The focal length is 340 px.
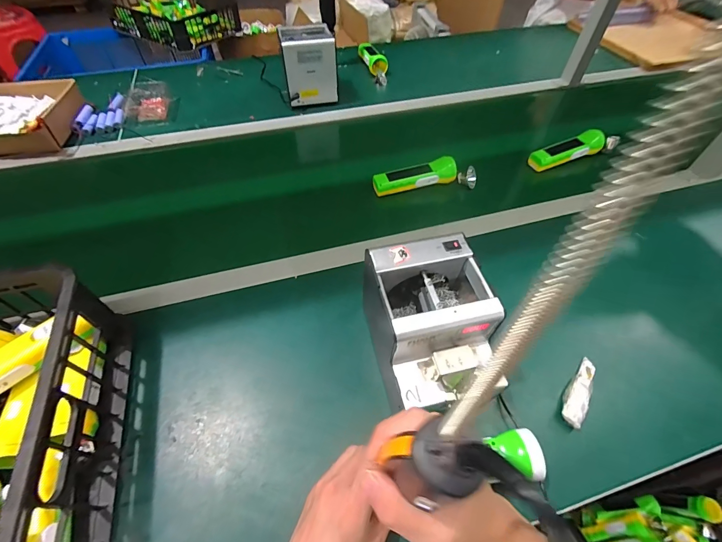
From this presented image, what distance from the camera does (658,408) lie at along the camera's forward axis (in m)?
0.46

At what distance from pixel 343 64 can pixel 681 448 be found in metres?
1.16

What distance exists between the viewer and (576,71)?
950 mm

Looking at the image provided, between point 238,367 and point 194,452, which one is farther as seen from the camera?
point 238,367

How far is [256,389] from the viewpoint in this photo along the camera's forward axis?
0.45 m

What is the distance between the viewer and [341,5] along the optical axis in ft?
6.35

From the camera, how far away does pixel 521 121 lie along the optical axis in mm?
1051

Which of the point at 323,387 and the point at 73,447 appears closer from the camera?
the point at 73,447

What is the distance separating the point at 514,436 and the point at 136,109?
1045 mm

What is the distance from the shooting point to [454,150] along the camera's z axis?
1.01m

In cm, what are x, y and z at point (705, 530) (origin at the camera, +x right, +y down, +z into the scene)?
(84.5, 63.5, 83.8)

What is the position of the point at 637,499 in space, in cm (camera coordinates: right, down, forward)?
(70.2, 57.9, 86.9)

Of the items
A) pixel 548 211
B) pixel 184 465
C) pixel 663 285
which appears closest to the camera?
pixel 184 465

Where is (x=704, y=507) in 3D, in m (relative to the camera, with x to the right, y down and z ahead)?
(0.847, 0.583, 0.842)

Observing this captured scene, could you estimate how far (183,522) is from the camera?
37.2cm

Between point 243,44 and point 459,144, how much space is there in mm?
1737

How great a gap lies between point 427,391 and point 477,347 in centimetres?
8.6

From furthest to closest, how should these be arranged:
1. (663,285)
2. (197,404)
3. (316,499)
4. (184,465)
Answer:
(663,285), (197,404), (184,465), (316,499)

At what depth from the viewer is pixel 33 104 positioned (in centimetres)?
82.2

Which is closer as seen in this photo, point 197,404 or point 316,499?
point 316,499

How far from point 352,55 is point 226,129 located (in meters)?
0.55

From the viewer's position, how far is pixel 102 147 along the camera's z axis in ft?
2.50

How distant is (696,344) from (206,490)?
70.1 cm
